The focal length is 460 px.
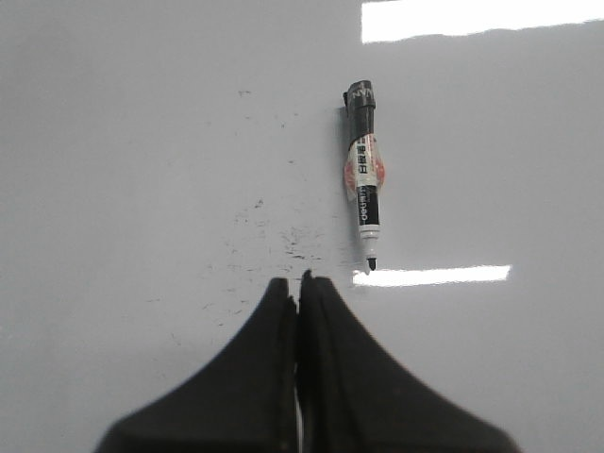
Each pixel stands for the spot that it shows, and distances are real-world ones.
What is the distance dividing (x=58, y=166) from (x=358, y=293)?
249 millimetres

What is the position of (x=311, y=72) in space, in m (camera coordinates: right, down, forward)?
(0.007, -0.107, 0.370)

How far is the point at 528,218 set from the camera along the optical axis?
0.34 m

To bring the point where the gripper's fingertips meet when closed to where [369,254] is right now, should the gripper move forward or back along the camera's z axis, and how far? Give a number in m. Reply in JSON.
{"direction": "forward", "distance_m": 0.200}

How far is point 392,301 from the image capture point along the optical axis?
329mm

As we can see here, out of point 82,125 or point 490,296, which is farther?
point 82,125

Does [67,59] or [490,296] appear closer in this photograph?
[490,296]

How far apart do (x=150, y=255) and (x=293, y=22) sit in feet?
0.71

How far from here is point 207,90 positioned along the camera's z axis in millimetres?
371

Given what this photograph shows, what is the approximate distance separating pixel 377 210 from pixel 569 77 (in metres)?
0.18

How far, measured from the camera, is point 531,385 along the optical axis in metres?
0.31

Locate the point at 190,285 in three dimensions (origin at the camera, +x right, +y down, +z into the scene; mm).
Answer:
(-82, 57, 339)

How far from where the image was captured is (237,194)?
35.2 cm

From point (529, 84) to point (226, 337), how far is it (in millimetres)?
294

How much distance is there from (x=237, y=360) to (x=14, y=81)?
1.317 feet

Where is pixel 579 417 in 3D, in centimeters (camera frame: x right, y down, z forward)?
(17.7, 13.4, 29.9)

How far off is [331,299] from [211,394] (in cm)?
4.1

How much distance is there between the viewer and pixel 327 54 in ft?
1.22

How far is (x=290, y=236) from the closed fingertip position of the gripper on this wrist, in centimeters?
22.8

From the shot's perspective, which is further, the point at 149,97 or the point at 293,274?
the point at 149,97

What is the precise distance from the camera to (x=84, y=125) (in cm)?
37.0

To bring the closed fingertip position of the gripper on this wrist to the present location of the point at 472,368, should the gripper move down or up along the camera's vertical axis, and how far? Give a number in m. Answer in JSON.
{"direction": "down", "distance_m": 0.075}

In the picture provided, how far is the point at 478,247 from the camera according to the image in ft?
1.10

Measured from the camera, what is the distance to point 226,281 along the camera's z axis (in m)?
0.34

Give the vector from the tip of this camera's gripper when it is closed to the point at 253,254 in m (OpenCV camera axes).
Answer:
(-0.036, 0.002, 0.226)
